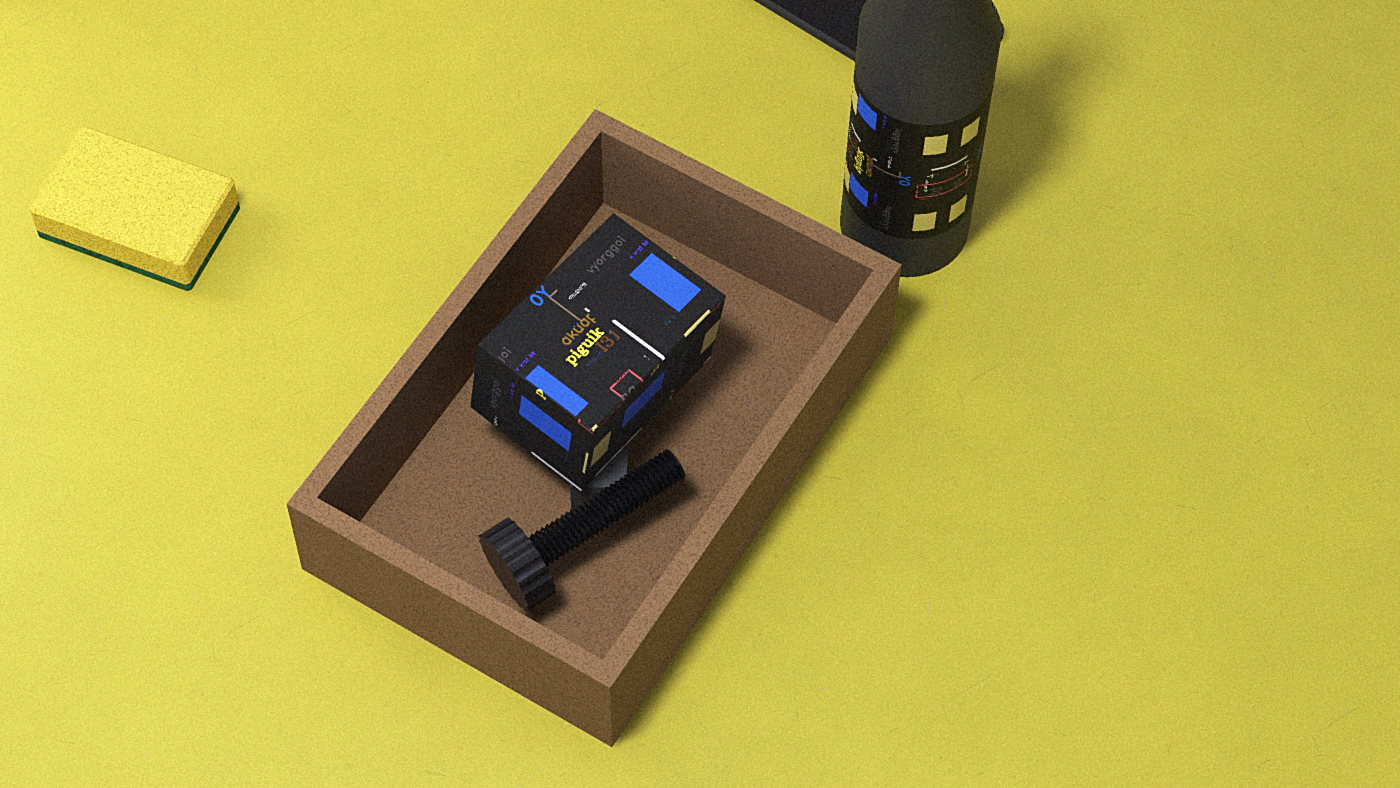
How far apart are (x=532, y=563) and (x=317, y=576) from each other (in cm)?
13.1

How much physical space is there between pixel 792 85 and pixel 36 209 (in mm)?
453

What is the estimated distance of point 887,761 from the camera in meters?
1.500

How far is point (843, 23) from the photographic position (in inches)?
68.38

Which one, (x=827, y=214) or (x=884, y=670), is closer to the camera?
(x=884, y=670)

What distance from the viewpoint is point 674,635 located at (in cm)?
150.7

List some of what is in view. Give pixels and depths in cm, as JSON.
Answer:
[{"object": "sponge", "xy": [135, 208], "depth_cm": 163.6}, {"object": "box", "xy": [596, 351], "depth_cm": 150.5}]

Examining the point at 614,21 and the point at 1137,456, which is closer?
the point at 1137,456

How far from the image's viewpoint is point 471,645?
1.499 meters

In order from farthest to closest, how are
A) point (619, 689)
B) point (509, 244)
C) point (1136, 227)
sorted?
point (1136, 227), point (509, 244), point (619, 689)

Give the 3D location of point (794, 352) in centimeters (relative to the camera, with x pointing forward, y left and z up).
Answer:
(162.3, -5.4, 2.4)

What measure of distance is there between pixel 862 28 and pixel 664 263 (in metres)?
0.165

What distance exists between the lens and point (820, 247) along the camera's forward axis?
62.16 inches

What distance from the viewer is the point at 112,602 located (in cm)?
154.1

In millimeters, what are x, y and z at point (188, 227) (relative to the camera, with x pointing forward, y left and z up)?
(1629, 293, 95)

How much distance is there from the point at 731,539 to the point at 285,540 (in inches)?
9.75

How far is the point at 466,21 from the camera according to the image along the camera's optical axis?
1.744 meters

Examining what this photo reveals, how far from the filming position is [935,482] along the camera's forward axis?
1.585 m
